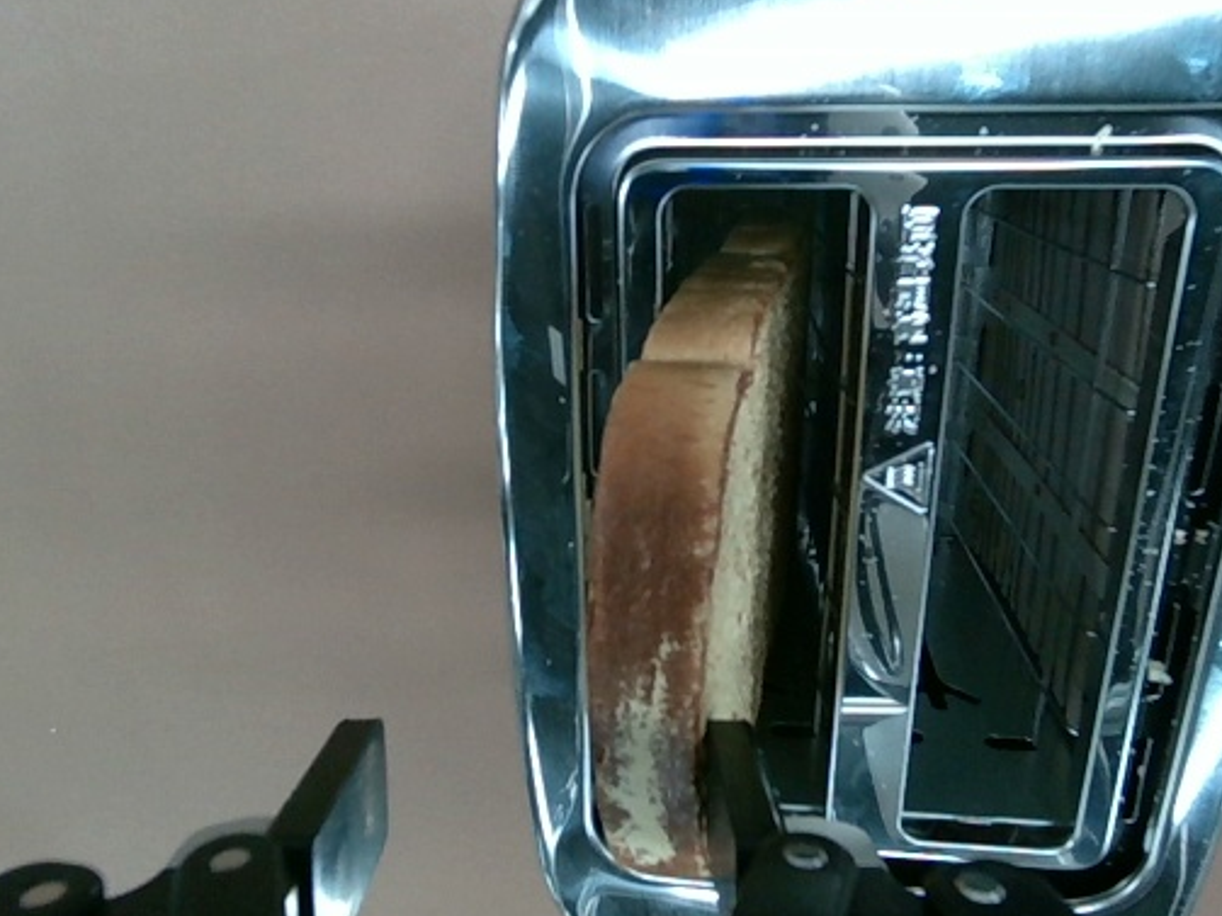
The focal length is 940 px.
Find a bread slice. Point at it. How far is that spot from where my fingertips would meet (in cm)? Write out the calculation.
Where the fingertips would meet: pixel (542, 764), depth: about 16.4 cm
Bread slice: pixel (693, 572), depth: about 13.4 cm
Ahead = object depth - fingertip depth = 13.4 - 16.4 = -3.0 cm
Right of the fingertips: about 2.3 cm
Down from the fingertips: about -3.9 cm
Total distance = sqrt(ahead^2 + right^2 + down^2) = sqrt((-3.0)^2 + 2.3^2 + (-3.9)^2) = 5.4 cm
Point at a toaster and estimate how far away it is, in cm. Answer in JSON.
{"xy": [912, 423], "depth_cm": 17.2}
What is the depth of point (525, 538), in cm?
18.7
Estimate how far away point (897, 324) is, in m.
0.165
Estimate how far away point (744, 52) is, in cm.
15.3
